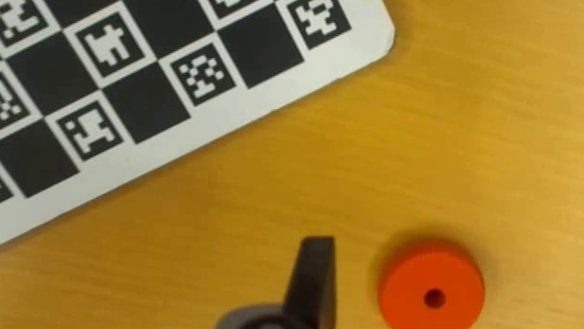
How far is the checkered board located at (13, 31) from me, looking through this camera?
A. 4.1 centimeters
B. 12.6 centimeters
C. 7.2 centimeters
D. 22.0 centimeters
D
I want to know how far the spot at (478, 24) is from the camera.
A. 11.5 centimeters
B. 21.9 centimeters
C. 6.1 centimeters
B
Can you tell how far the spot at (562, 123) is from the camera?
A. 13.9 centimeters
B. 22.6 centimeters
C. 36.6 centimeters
B
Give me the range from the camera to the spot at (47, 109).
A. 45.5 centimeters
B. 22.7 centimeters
B
